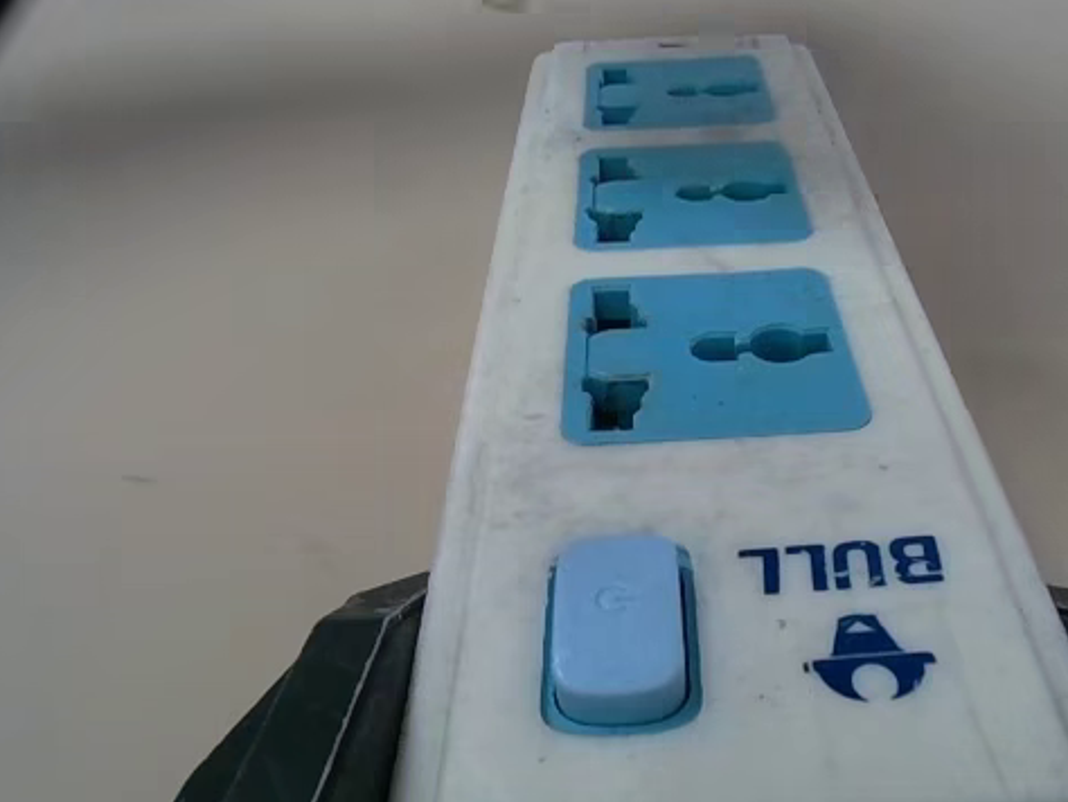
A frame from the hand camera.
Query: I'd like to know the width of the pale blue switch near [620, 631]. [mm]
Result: 10
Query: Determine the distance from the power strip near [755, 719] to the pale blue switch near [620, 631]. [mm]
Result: 12
